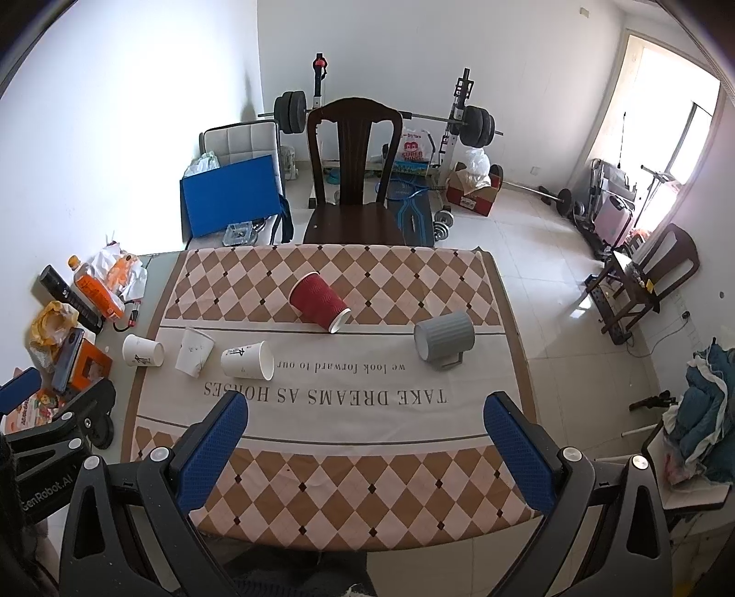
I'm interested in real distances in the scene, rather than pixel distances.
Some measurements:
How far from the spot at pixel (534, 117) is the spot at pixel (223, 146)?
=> Just about 244.3 cm.
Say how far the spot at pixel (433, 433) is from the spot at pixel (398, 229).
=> 100.9 cm or so.
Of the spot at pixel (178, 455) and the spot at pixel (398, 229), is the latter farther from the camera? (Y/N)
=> Y.
